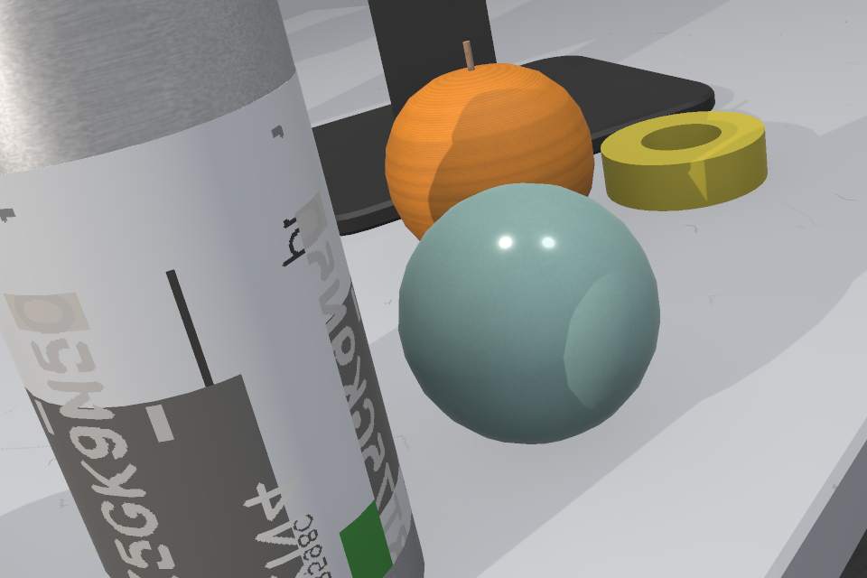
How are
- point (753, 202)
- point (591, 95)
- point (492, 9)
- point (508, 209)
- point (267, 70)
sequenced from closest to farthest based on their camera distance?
point (267, 70), point (508, 209), point (753, 202), point (591, 95), point (492, 9)

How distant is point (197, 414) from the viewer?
16.6 centimetres

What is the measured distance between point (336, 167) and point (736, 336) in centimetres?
25.8

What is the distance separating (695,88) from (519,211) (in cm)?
29.4

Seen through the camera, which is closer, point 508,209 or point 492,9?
point 508,209

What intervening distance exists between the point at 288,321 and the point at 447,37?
1.194 feet

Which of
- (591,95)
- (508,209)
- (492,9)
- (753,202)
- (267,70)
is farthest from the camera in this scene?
(492,9)

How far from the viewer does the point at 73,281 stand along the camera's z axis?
155mm

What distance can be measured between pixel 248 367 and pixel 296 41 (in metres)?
0.816

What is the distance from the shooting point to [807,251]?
325mm

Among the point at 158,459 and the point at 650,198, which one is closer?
the point at 158,459

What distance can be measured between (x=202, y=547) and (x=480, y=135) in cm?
18.6

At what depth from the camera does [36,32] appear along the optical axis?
13.9 cm

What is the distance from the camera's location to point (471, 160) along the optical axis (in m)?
0.325

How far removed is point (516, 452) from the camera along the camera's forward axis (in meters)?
0.255

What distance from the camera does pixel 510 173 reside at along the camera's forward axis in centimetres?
32.5

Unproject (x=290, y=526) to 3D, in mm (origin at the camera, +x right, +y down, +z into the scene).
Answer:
(-26, 44, 180)

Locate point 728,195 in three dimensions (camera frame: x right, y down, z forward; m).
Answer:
(0.113, -0.036, 0.375)

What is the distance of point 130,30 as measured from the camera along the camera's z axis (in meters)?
0.143

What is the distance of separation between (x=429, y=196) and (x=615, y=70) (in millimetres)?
257

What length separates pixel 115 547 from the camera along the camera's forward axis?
0.184 m

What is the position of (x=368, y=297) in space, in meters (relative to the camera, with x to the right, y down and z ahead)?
(-0.024, 0.003, 0.363)
